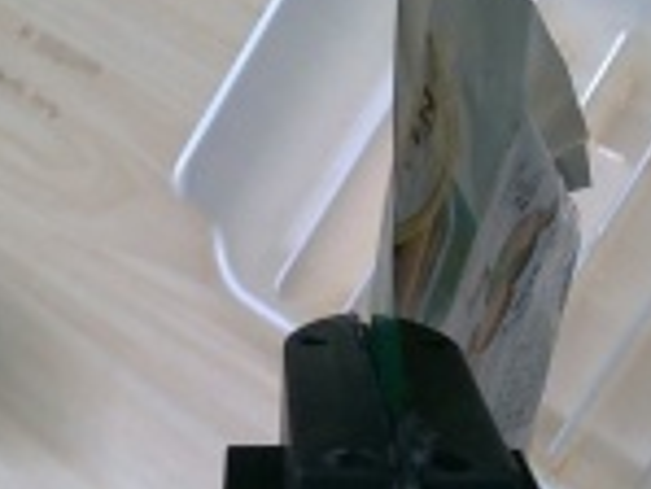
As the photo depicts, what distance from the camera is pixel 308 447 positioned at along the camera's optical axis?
0.08 meters

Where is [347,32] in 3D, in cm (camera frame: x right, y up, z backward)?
(0.7, 7.2, -33.3)

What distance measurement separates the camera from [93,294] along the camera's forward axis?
0.40m

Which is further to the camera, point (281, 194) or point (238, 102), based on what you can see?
point (281, 194)

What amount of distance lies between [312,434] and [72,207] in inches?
13.66

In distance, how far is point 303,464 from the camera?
0.256ft

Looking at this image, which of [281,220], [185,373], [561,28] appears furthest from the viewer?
[185,373]

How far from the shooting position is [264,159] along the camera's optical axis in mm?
327

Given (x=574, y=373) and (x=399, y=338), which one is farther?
(x=574, y=373)

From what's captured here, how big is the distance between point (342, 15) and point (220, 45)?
9.5 cm

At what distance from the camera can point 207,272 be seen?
38.7 cm

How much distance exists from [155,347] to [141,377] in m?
0.01

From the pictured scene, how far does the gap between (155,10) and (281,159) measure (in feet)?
0.41

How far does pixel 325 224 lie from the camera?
319 mm

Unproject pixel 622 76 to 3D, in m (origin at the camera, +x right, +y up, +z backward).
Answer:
(0.103, 0.058, -0.345)

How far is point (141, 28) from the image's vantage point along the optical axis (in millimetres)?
420

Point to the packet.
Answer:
(465, 233)

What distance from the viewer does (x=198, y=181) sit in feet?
1.00
